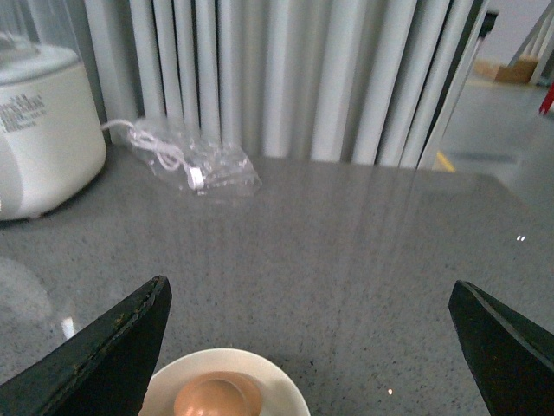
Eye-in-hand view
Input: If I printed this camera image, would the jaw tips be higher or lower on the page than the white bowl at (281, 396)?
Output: higher
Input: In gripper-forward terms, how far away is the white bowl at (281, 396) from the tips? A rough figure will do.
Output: 5 cm
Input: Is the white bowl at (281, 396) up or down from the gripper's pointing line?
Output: down
